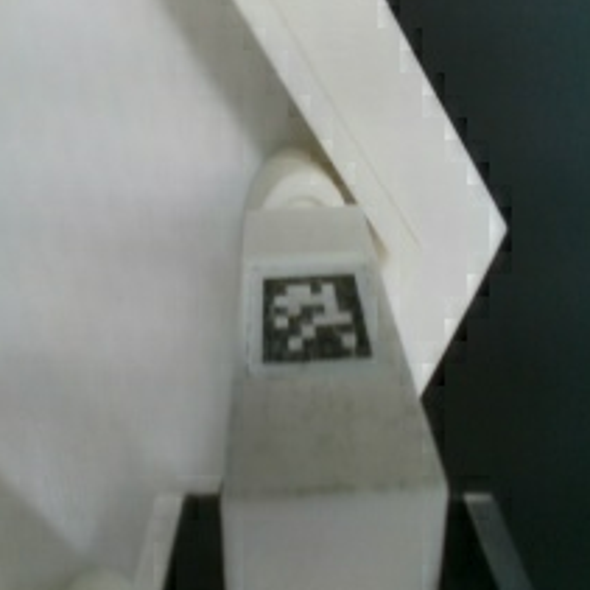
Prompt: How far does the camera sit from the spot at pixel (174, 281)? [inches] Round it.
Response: 6 inches

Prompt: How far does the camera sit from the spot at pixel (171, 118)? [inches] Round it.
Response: 6 inches

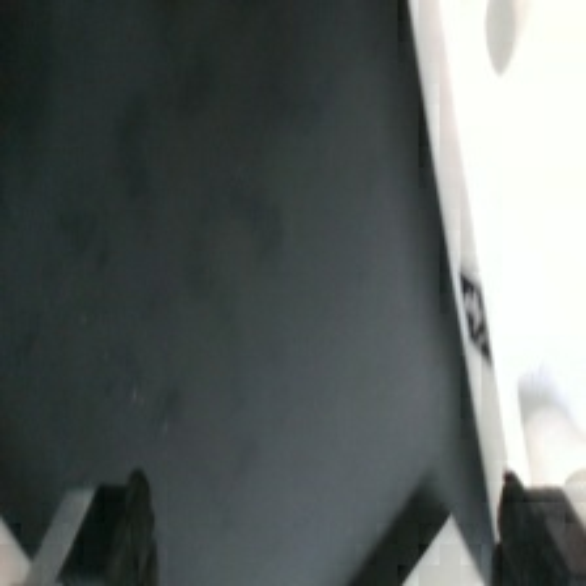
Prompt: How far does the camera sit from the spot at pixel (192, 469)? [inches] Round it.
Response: 8 inches

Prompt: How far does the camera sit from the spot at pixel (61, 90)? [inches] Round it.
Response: 7 inches

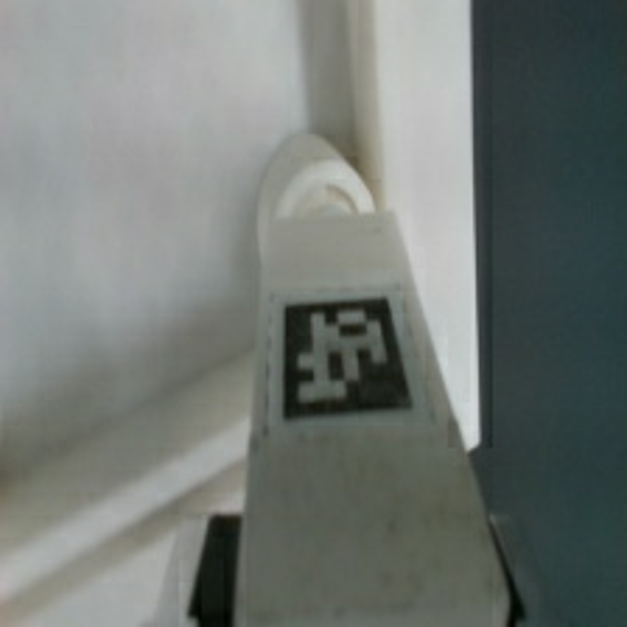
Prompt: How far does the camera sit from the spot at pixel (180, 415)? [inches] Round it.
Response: 6 inches

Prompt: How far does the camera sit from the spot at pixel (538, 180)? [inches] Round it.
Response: 7 inches

